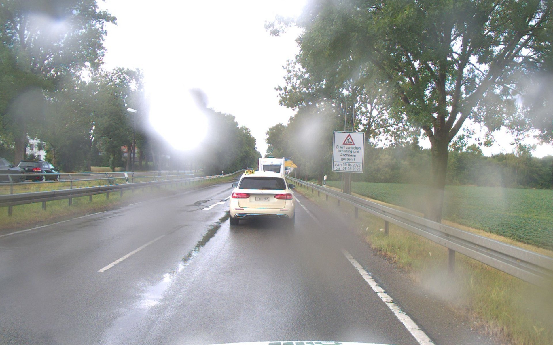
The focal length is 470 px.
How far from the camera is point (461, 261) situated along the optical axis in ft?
26.0

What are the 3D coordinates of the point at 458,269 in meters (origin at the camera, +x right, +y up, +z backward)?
(2.66, -1.42, -6.96)

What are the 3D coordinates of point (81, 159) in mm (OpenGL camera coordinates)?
(-25825, 1198, -60142)

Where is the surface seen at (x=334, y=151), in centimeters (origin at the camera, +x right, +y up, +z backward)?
(343, 113, -2995)

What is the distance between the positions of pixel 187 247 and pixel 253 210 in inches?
124

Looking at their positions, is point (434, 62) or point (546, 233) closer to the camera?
point (434, 62)

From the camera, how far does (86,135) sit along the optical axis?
62.2m

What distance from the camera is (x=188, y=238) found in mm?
10507

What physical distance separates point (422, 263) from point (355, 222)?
5.66 metres

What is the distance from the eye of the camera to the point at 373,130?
34499 mm

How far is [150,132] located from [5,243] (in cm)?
5266

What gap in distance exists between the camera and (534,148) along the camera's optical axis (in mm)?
19771

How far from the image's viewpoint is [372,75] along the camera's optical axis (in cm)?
2149

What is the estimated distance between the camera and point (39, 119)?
46.8 metres

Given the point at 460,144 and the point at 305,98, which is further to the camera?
the point at 305,98

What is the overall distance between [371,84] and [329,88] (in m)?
12.7

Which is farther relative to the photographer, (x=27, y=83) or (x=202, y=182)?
(x=202, y=182)

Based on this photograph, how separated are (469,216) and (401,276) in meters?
25.7

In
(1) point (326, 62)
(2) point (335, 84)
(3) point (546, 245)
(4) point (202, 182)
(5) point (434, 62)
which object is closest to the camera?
(5) point (434, 62)

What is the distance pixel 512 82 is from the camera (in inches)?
471

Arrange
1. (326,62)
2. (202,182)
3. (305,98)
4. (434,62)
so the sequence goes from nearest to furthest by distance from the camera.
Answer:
(434,62) → (326,62) → (305,98) → (202,182)

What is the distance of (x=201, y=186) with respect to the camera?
42.6m

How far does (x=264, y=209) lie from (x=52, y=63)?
4126 centimetres
